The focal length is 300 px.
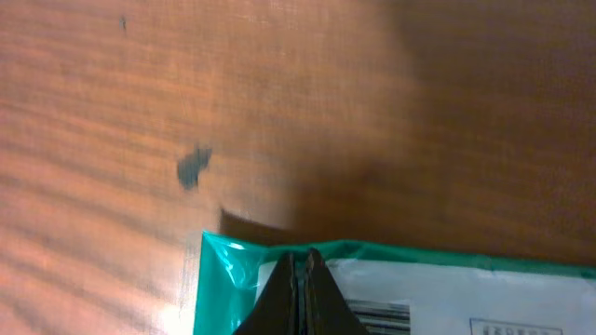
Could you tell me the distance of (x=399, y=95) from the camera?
0.102 m

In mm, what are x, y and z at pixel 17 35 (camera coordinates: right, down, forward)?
(-111, -52, 120)

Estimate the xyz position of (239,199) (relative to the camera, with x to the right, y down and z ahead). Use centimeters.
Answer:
(-1.9, 1.2, 10.4)

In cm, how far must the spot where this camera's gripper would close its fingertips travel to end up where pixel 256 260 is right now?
1.4

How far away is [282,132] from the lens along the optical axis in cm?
10.5

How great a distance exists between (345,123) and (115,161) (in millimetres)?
85

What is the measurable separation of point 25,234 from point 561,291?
0.582 ft

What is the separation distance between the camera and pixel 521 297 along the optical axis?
8.4 cm

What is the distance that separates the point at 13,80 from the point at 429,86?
6.20 inches

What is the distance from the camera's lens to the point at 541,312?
83mm

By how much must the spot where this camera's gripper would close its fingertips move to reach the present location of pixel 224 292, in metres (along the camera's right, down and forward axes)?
(-0.023, 0.007, 0.005)

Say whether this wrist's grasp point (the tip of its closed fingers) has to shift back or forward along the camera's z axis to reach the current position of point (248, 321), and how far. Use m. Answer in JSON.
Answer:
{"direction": "back", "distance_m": 0.035}

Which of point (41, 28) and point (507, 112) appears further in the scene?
point (41, 28)

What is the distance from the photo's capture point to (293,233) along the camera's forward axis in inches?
3.99

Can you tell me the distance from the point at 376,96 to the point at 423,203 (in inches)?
1.53

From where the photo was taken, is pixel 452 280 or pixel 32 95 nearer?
pixel 452 280

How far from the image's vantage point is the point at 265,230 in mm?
103

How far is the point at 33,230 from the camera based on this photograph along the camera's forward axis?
0.111 meters

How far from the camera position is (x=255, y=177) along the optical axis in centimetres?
10.5

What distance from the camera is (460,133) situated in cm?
9.9

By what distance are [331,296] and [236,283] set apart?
4.3 centimetres

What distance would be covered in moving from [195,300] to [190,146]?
5.3 cm

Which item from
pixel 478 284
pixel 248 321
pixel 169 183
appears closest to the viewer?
pixel 248 321

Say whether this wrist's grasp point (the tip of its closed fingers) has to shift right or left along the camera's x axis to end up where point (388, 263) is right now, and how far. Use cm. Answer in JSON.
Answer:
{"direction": "right", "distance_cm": 2.9}

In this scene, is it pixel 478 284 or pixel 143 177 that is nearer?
pixel 478 284

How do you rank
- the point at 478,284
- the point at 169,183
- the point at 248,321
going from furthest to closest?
the point at 169,183
the point at 478,284
the point at 248,321

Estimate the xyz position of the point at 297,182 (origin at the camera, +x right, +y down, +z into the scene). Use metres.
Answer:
(0.001, 0.006, 0.103)
